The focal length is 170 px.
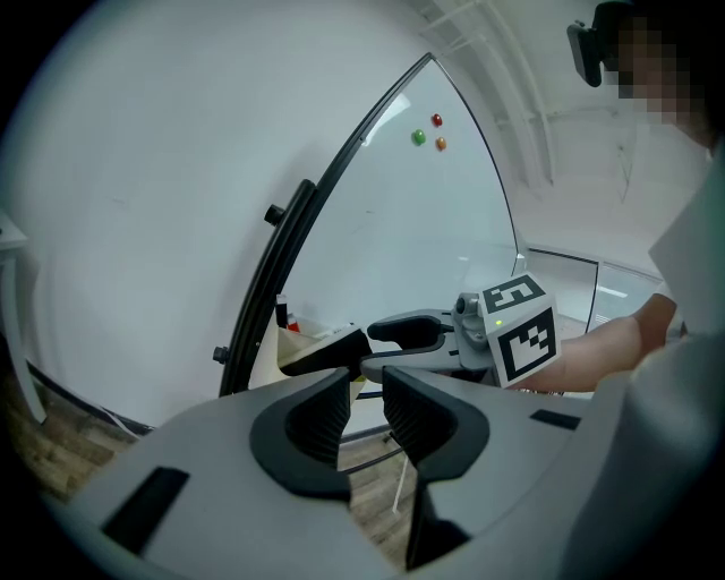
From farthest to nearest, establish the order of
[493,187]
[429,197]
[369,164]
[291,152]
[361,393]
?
[493,187] > [361,393] > [429,197] > [369,164] > [291,152]

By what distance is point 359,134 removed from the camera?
0.676 ft

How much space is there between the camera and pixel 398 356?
0.492ft

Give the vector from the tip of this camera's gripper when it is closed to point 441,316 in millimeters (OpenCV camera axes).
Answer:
(86, -18, 82)

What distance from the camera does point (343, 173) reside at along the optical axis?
0.215m

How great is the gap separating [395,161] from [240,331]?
1.152 ft

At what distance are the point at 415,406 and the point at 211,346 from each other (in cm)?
26.3

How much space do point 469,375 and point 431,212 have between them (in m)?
0.316

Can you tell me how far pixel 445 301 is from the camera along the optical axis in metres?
0.450

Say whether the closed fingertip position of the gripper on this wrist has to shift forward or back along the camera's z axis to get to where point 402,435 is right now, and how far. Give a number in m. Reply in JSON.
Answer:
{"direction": "back", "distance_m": 0.027}

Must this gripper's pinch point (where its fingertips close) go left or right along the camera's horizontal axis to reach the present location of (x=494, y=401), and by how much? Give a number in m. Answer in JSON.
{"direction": "right", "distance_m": 0.051}

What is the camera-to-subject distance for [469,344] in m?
0.134

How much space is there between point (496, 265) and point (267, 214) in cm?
86.9

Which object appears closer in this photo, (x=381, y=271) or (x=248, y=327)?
(x=248, y=327)

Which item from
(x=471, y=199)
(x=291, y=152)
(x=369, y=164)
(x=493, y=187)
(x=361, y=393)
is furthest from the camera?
(x=493, y=187)

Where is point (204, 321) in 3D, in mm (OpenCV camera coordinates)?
(-211, 46, 178)

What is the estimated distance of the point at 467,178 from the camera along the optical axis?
383 mm

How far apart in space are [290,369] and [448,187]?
460 millimetres

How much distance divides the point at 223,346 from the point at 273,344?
0.370ft

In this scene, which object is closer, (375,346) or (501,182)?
(375,346)

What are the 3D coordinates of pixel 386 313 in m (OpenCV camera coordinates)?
(0.047, 0.051, 0.327)

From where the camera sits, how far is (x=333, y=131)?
191 mm

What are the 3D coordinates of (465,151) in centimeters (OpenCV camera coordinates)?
(28.3, -37.7, 35.6)

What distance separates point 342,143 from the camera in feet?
0.662

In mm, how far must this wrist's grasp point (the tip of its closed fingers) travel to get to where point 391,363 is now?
45

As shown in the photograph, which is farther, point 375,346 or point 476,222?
point 476,222

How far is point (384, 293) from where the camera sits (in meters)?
0.311
